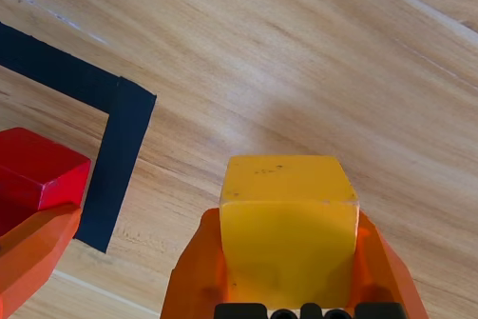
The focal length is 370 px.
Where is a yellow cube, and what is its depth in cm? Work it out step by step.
Location: (289, 207)
Edge pixels: (221, 232), (355, 232)
Size in the image = 355 − 221 = 134 px
Real size ≈ 4.2 cm
Distance = focal length × real size ÷ size in the image = 370 × 4.2 ÷ 134 = 11.6 cm
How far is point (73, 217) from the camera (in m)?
0.176
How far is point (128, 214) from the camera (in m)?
0.212
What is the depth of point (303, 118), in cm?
18.1
